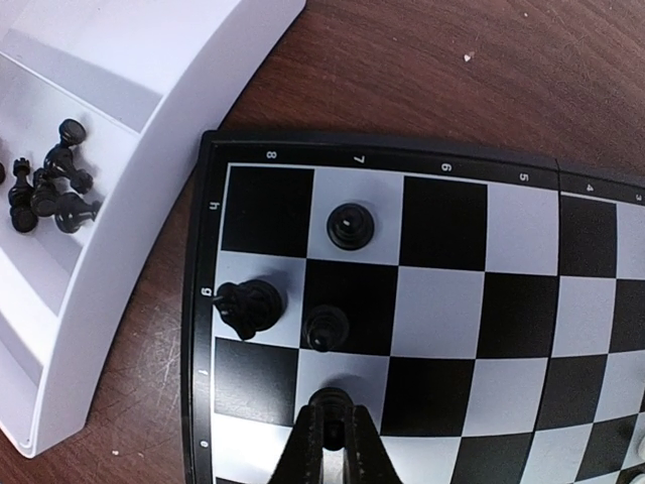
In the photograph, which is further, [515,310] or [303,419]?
[515,310]

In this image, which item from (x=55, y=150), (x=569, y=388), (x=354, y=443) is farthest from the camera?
(x=55, y=150)

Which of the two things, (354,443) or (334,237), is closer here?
(354,443)

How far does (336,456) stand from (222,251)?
0.286 ft

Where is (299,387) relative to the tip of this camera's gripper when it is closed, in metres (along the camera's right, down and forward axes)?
(-0.011, -0.002, 0.022)

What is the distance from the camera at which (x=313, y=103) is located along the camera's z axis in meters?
0.138

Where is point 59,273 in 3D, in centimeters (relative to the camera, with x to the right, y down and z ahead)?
(-13.4, 1.7, 13.5)

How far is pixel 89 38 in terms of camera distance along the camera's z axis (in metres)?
0.150

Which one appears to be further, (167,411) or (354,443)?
(167,411)

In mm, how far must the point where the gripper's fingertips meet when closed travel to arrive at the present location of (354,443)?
22

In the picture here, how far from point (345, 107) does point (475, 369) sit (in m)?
0.115

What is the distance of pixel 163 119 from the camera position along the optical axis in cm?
10.4

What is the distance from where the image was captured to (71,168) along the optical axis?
0.439 feet

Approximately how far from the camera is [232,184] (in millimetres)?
121

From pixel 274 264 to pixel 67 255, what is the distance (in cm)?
11.6

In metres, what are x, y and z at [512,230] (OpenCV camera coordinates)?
(0.067, -0.003, 0.112)

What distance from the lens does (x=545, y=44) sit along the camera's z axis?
132 mm

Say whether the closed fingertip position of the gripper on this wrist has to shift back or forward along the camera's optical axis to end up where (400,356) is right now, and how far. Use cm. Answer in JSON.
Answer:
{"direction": "forward", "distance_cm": 2.0}

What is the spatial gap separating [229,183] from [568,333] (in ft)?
0.468

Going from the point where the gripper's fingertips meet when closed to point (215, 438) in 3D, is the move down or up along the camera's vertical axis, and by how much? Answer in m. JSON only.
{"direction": "down", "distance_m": 0.024}

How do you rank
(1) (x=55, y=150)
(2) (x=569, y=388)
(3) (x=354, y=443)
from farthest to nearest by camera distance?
(1) (x=55, y=150)
(2) (x=569, y=388)
(3) (x=354, y=443)

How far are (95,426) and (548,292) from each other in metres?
0.225

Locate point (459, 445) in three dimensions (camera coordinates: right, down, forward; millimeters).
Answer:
(50, 78, 107)

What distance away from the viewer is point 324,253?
11.7cm

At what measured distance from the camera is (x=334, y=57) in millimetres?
139

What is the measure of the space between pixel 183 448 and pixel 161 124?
0.128m

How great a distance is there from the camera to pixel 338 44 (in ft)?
0.457
